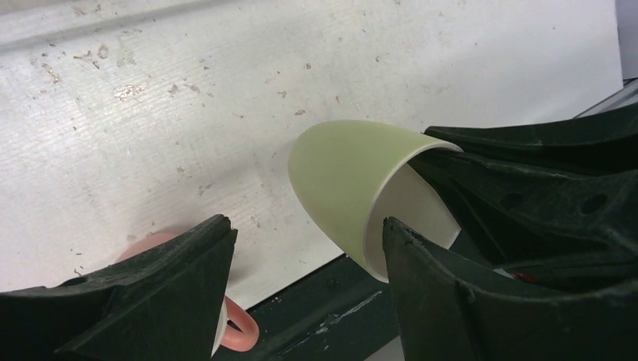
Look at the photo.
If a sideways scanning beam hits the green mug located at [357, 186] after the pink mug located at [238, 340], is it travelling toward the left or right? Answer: right
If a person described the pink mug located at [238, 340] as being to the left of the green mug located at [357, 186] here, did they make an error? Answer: no
